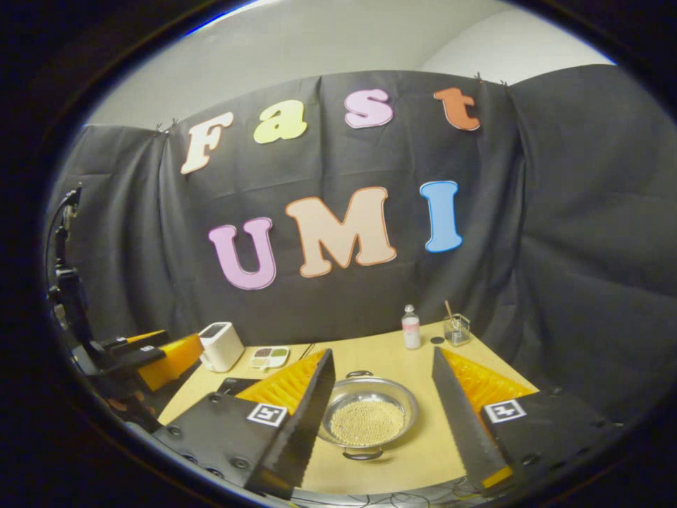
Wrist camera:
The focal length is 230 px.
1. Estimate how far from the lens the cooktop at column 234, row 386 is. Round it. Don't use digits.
fifty-seven centimetres
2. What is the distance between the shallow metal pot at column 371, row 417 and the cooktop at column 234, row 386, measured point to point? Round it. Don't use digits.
forty-six centimetres
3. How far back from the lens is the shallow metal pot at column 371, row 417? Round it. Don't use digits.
forty-three centimetres
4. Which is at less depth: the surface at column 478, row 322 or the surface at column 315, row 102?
the surface at column 315, row 102
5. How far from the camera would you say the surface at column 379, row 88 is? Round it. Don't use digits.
seventy-three centimetres
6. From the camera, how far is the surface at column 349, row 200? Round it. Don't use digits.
eighty-one centimetres
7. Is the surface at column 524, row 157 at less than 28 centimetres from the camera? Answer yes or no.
no
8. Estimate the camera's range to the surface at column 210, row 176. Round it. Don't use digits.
eighty-three centimetres
